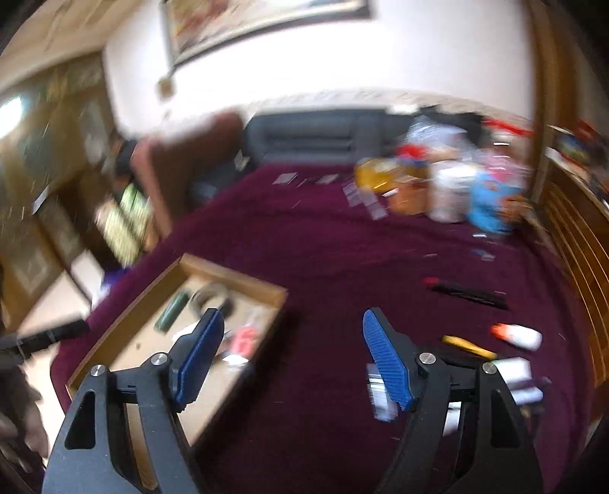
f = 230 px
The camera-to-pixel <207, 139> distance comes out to 140.3 cm.
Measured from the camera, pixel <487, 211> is 31.0 cm away.
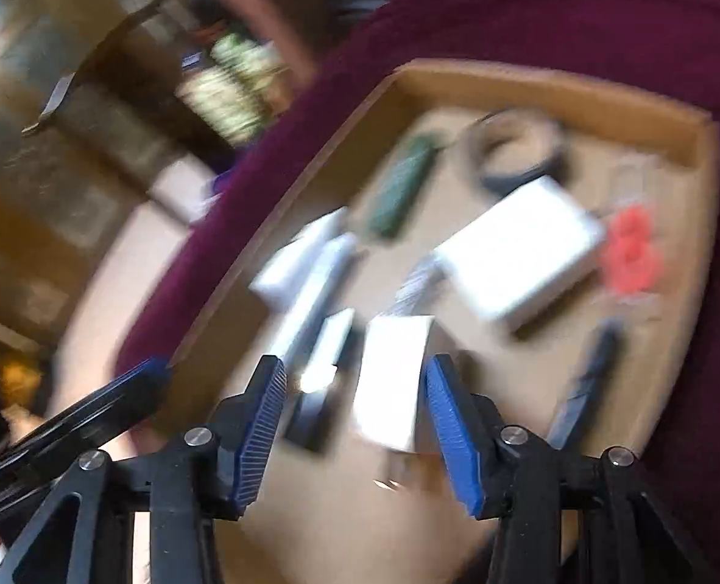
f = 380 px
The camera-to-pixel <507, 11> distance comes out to 25.3 cm.
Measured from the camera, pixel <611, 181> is 15.3 cm away.
